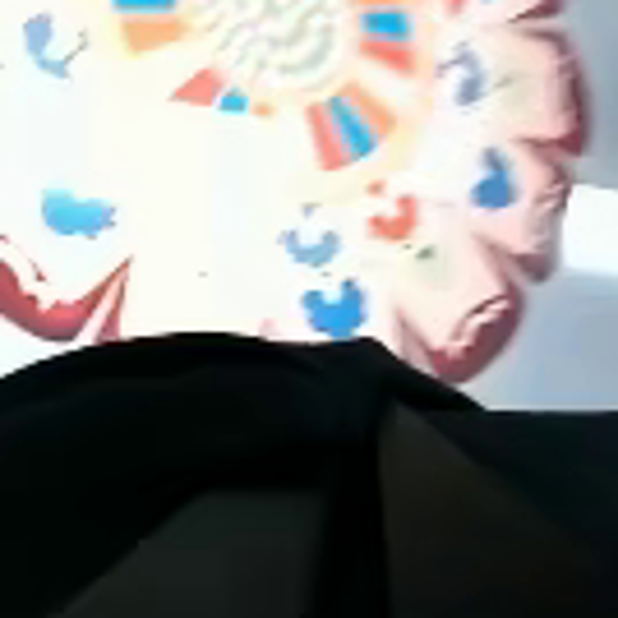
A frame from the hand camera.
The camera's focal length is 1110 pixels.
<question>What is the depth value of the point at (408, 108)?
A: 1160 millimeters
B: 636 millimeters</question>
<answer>B</answer>
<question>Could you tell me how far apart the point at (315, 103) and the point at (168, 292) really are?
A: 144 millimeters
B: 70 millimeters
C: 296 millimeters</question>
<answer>A</answer>
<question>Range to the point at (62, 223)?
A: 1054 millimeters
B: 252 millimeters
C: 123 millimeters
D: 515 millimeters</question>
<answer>D</answer>
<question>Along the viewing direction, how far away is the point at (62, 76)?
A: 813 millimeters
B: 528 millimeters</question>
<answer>B</answer>
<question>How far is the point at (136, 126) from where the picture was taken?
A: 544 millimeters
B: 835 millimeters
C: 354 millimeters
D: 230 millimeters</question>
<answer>A</answer>
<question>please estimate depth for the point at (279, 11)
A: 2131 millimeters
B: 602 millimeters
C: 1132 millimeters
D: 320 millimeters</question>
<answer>B</answer>
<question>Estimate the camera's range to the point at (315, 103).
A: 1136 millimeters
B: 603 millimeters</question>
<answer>B</answer>
